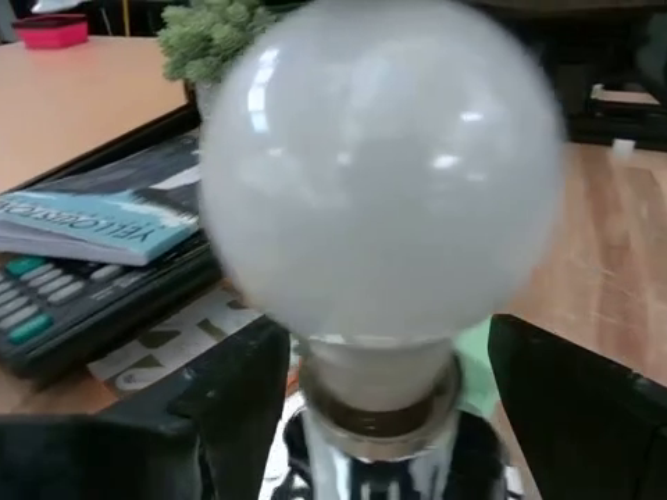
### Could you estimate how far the point at 449,39 is from the camera?
Options: 0.06 meters | 0.13 meters
0.06 meters

### Distance from the point at 110,450 to the point at 449,39?
Options: 0.10 meters | 0.06 meters
0.06 meters

### So how far away from us is the point at 179,202 in this picture?
Options: 0.42 meters | 0.29 meters
0.29 meters

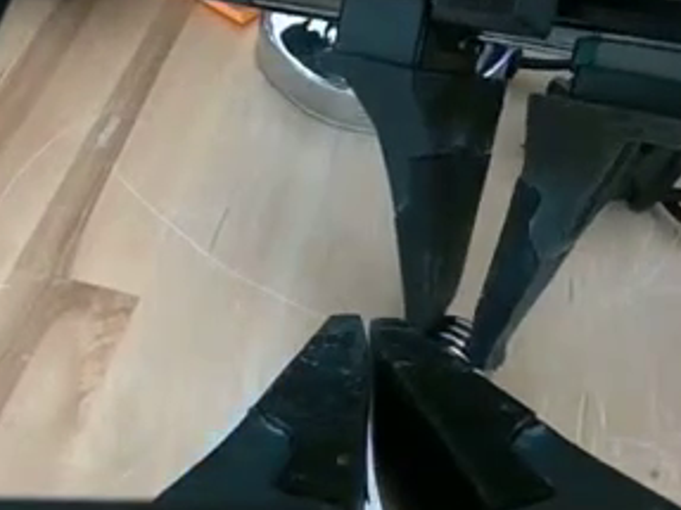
### Could you estimate how far the point at 293,349 is from the camera?
Options: 0.11 meters | 0.47 meters | 0.97 meters | 0.23 meters
0.23 meters

### Distance from the point at 27,262 to the point at 293,349?
Options: 0.03 meters | 0.05 meters | 0.02 meters | 0.09 meters
0.09 meters

### So how far away from us is the point at 172,383 in this picture?
Options: 0.22 meters | 0.53 meters | 0.14 meters | 0.34 meters
0.22 meters

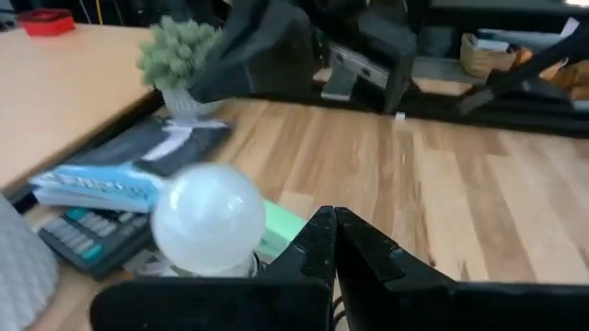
### Could you estimate how far the point at 540,223 is from the camera?
Options: 0.15 meters | 0.71 meters | 0.07 meters | 0.32 meters
0.32 meters

### Distance from the point at 97,33 to the point at 182,88?
Options: 1.05 meters | 1.49 meters | 0.74 meters | 2.12 meters
0.74 meters

### So how far away from us is the point at 401,252 in this picture (meters)? Round it.
0.07 meters

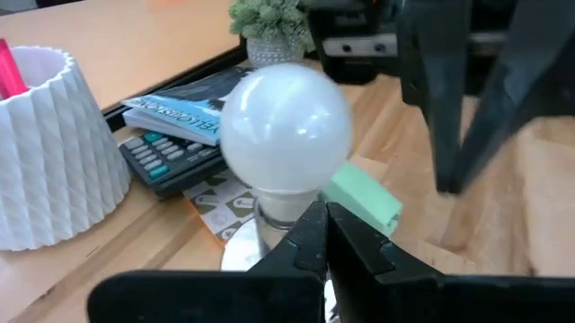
### Could you estimate how far the point at 292,62 is from the camera?
Options: 0.28 meters | 0.45 meters
0.45 meters

### Distance from the point at 274,189 to the point at 465,220?
Options: 0.21 meters | 0.32 meters
0.21 meters

### So how far away from us is the point at 385,248 in this picture?
Options: 0.11 meters | 0.18 meters | 0.07 meters
0.07 meters

